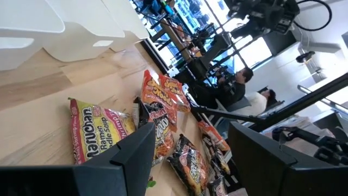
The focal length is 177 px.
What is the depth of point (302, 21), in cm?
264.1
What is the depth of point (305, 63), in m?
2.883
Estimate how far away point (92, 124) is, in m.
0.239
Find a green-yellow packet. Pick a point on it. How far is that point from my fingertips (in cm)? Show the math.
Where the fingertips would meet: at (192, 130), depth ≈ 11.0 cm
Green-yellow packet: at (98, 128), depth ≈ 24.0 cm
Forward = object depth - fingertip depth = 24.0 - 11.0 = 13.0 cm
Right of the fingertips ≈ -11.6 cm
Down from the fingertips ≈ 2.0 cm
Straight-line distance = √(forward² + right² + down²) = √(13.0² + (-11.6)² + 2.0²) = 17.5 cm
